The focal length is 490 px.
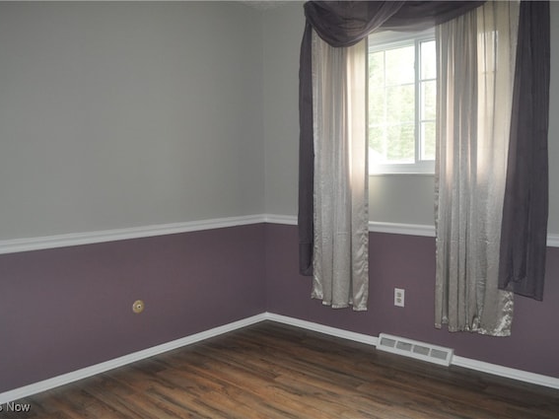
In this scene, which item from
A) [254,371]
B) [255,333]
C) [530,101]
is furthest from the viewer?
[255,333]

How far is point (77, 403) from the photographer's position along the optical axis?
2.68m

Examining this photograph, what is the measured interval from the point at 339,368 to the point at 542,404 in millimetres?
1140

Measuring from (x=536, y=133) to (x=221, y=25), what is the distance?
2326 mm

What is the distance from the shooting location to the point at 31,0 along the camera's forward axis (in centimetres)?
269

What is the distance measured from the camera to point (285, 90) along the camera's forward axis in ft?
12.7

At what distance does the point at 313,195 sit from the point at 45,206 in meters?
1.72

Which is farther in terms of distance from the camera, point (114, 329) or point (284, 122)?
point (284, 122)

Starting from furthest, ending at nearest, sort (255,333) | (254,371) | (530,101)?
(255,333) > (254,371) > (530,101)

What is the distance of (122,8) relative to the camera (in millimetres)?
3104

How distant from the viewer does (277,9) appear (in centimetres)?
384

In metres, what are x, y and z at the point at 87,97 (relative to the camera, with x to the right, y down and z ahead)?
(-1.14, -0.67, 2.95)

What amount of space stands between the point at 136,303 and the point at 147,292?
101 mm

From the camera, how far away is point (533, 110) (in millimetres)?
2563

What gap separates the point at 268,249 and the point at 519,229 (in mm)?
2017

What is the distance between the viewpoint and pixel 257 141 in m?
4.01

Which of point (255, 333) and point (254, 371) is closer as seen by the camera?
point (254, 371)

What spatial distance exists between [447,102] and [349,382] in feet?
5.73

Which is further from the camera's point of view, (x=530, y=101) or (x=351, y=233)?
(x=351, y=233)

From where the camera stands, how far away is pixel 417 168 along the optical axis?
319 centimetres

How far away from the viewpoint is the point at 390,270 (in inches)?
132

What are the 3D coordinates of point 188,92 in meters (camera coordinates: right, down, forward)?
(-0.64, -0.83, 3.49)

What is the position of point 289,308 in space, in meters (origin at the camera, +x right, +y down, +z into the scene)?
(0.08, 0.79, 3.96)
